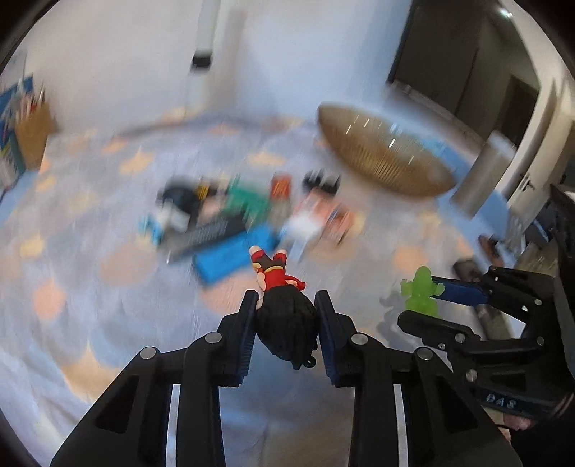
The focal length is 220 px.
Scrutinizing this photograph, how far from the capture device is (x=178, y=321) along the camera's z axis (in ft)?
0.457

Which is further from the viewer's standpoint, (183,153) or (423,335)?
(183,153)

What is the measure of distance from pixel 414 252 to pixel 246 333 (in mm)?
233

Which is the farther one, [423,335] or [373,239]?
[373,239]

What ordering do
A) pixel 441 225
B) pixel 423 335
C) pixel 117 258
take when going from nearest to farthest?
pixel 423 335 < pixel 117 258 < pixel 441 225

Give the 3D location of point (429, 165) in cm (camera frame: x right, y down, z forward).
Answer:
(29.2, -15.2, 36.0)

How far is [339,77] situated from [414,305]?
0.470m

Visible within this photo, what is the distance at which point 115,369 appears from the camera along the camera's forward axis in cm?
10.0

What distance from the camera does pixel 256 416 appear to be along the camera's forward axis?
0.107m

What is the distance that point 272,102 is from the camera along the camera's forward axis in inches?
15.62

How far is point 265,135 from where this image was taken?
13.45 inches

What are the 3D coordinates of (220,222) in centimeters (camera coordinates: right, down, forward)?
(-5.5, -1.6, 18.4)

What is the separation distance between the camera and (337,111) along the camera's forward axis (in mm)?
346

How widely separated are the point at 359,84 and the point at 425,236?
0.378m

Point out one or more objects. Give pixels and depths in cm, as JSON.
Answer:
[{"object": "red-clothed figurine", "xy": [277, 277], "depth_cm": 12.2}]

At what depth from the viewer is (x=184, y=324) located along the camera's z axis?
13.9 cm

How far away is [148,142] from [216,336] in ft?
1.034

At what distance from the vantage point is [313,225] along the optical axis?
0.195 m
